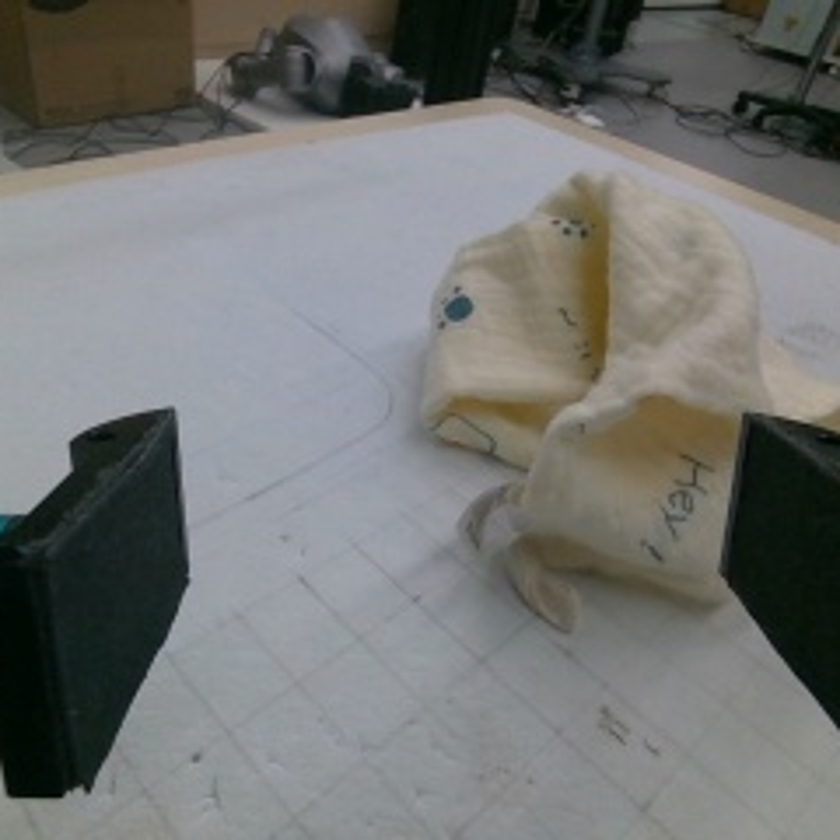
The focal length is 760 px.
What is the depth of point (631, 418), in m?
0.193
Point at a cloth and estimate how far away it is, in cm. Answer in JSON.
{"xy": [558, 341], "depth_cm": 25.6}
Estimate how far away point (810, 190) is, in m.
2.637
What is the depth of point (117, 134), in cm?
214.2
